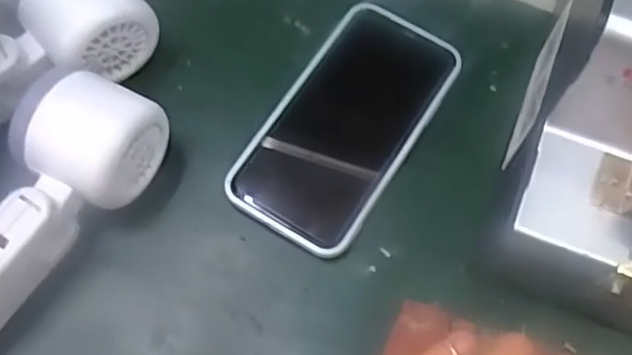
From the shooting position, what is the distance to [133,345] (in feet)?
1.071

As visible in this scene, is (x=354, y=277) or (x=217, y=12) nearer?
(x=354, y=277)

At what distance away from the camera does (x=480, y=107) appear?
382 millimetres

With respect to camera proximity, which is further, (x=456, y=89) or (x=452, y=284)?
(x=456, y=89)

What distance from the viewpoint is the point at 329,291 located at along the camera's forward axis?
0.342 m

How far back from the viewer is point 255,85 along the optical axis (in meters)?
0.384

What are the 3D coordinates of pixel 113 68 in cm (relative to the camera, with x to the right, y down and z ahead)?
(-10.9, -5.9, 37.3)

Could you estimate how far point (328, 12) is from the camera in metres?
0.403

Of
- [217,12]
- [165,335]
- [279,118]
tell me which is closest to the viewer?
[165,335]

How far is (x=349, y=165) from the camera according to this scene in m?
0.365

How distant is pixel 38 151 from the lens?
324 millimetres

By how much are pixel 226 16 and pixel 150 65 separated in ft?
0.185

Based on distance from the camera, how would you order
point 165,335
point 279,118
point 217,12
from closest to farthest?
1. point 165,335
2. point 279,118
3. point 217,12

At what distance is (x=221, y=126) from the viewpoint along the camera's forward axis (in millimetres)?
369

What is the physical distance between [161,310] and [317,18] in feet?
0.626

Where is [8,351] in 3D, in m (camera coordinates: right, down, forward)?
(-0.146, 0.083, 0.329)

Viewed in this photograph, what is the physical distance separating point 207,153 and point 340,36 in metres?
0.102

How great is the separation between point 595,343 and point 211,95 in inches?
9.57

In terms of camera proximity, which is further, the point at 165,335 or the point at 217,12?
the point at 217,12

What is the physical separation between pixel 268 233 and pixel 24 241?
11.3 cm

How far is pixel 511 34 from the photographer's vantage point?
397mm

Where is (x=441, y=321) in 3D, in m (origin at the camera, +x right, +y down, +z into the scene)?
(0.058, 0.066, 0.301)

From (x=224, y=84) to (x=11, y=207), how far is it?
0.130m
